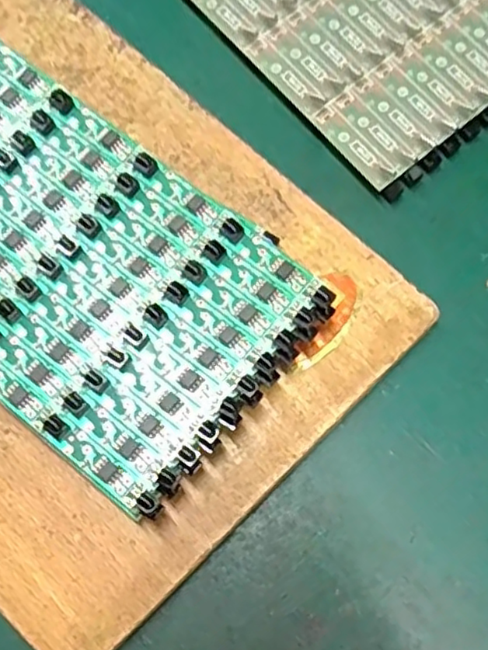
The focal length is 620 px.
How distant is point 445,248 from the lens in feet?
0.647

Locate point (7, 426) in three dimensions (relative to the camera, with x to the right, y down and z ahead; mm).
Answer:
(-67, 30, 174)

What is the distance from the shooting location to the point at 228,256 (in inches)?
7.10

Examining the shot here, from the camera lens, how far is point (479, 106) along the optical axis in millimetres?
211

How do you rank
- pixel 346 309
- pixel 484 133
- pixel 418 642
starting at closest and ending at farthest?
pixel 418 642, pixel 346 309, pixel 484 133

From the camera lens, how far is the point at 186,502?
0.164m

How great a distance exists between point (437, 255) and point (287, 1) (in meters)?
0.095

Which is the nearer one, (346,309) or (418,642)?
(418,642)

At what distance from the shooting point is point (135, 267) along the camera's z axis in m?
0.180

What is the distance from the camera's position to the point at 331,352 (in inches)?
7.09

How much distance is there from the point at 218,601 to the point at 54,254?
105 millimetres

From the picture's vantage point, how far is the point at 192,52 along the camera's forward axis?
0.231 meters

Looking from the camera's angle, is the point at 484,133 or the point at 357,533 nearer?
the point at 357,533

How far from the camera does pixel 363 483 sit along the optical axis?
0.169 m

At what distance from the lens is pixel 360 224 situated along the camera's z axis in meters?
0.202

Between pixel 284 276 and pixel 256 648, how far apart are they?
0.101 meters

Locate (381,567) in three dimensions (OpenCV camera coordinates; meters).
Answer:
(0.038, 0.066, 0.159)

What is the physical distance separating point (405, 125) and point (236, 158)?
0.053 meters

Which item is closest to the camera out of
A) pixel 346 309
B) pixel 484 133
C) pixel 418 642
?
pixel 418 642

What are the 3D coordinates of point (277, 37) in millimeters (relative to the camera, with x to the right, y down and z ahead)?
(11, -86, 224)

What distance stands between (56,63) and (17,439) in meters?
0.122

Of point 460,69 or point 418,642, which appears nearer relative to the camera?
point 418,642

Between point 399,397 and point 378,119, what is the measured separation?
8.8cm
